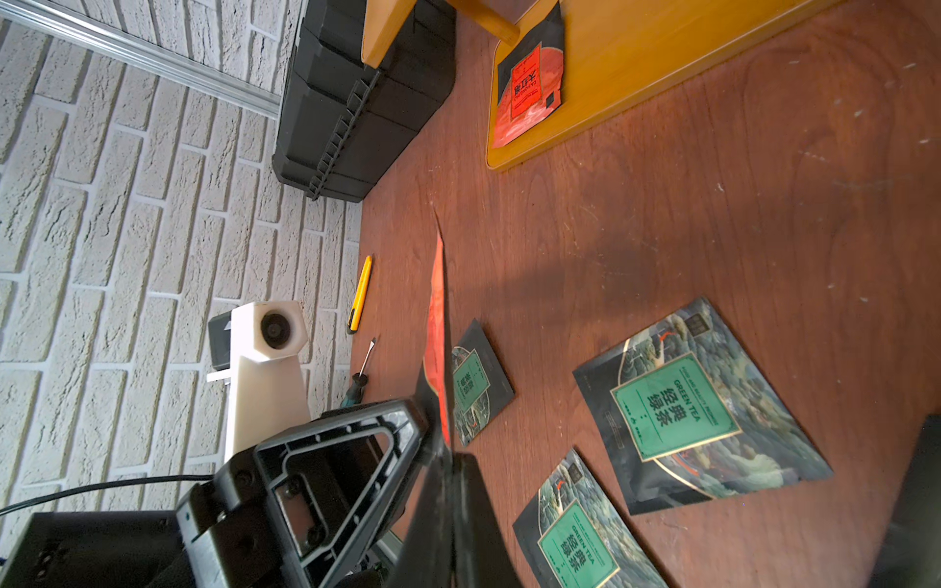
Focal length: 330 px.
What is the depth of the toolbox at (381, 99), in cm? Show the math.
Actual size ≈ 20.9 cm
Edges: (285, 84), (437, 109)
Size in pixels = √((437 − 285)² + (109 − 84)²) = 154 px
Depth = focal length × actual size / size in pixels = 330 × 20.9 / 154 = 44.8 cm
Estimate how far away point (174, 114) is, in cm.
63.7
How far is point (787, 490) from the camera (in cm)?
13.8
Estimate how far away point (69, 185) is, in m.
0.541
